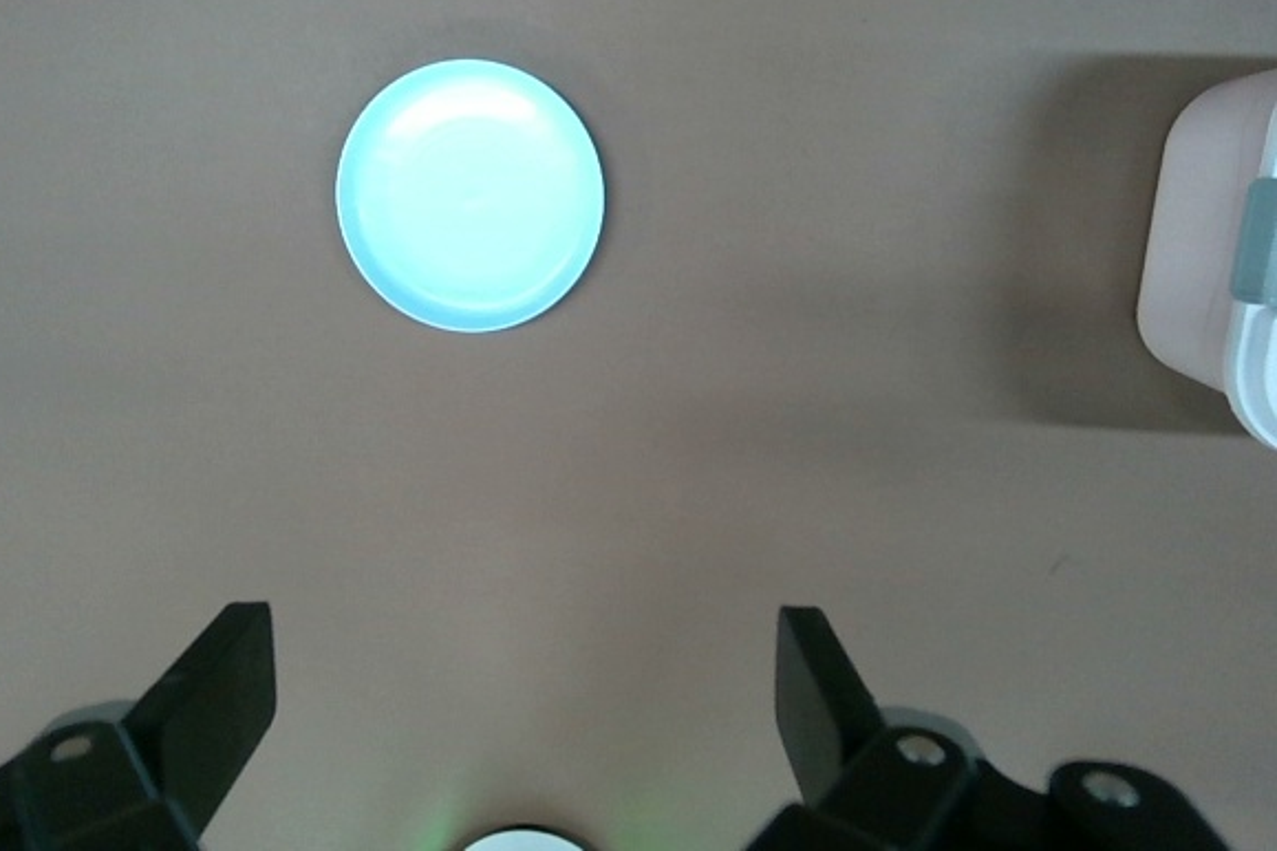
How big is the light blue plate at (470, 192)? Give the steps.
Real size ≈ 18.6 cm
Edge pixels: (470, 60), (470, 331)
Size in pixels = 331 - 60 = 271 px
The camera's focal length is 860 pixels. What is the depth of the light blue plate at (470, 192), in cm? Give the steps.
Distance from the camera = focal length · real size / size in pixels = 860 · 18.6 / 271 = 59.0 cm
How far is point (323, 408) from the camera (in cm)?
64.1
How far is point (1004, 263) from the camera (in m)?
0.59
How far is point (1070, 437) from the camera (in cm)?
61.5
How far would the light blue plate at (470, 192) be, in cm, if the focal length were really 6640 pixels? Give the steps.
Distance from the camera = focal length · real size / size in pixels = 6640 · 18.6 / 271 = 455.7 cm
